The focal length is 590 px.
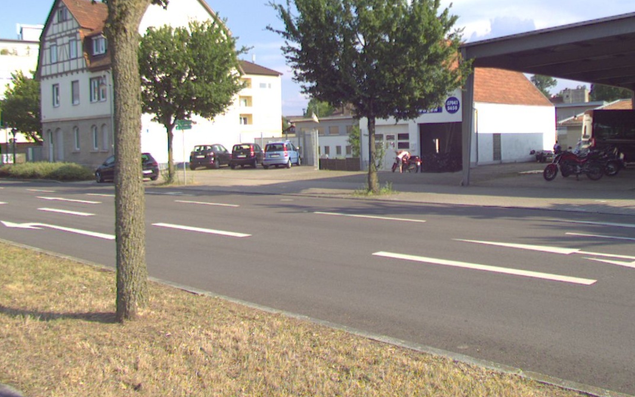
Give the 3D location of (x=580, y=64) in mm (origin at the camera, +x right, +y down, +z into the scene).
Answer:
(11461, -5625, 24926)

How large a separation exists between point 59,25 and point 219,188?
23397 mm

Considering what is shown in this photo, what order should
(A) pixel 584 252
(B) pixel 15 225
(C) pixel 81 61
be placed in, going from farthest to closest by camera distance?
(C) pixel 81 61, (B) pixel 15 225, (A) pixel 584 252

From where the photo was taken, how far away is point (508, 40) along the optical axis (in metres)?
18.8

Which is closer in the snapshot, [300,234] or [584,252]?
[584,252]

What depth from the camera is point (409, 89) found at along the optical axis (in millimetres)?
17471

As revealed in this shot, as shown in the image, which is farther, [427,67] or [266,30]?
[266,30]

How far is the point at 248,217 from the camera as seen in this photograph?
1426cm

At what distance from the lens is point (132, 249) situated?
9.67 meters

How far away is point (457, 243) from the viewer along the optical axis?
9138 mm

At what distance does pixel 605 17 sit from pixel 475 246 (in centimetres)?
1131

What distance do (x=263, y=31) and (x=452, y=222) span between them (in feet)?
34.1

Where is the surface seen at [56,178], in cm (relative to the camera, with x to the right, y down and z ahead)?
(-1463, -117, 3441)

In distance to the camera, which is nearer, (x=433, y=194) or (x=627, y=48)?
(x=433, y=194)

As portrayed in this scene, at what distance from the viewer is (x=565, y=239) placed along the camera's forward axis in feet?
31.0

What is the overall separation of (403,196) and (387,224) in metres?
6.92

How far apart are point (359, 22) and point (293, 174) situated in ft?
49.2

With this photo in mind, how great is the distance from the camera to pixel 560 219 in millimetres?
11980

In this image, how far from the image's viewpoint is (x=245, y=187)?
24.9 meters

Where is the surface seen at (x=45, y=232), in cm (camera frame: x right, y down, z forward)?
(-532, 63, 1208)

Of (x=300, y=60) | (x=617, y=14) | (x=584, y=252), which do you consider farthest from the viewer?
(x=300, y=60)

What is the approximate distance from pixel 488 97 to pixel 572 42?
1596 cm

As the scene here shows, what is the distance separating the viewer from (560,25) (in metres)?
17.4
